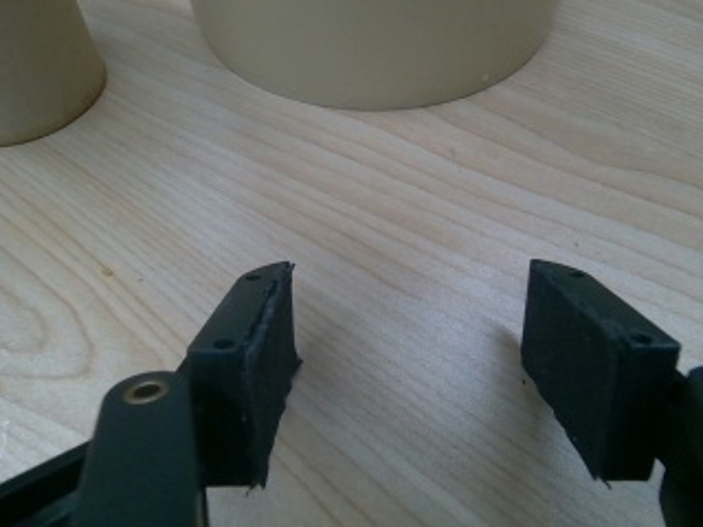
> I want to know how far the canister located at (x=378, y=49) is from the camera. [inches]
5.2
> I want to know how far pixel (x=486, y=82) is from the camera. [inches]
5.9
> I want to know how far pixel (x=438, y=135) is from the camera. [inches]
5.6
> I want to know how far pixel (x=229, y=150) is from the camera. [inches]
5.6
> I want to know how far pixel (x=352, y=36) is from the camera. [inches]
5.1
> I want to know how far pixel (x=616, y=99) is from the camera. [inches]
5.9
